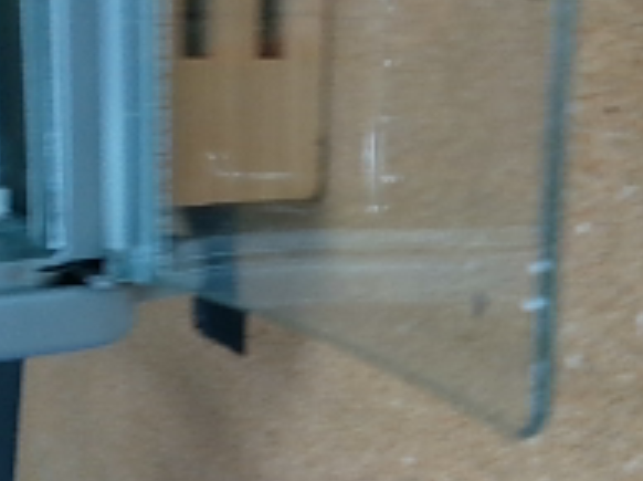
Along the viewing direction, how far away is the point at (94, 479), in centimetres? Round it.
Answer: Around 60 cm.
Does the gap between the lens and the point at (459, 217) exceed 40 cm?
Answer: no
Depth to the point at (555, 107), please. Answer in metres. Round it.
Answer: It's roughly 0.15 m from the lens.
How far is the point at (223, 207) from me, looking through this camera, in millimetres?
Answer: The camera is 309 mm from the point at (223, 207).
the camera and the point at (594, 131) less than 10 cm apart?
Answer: no
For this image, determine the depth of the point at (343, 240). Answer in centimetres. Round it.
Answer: About 32 cm.
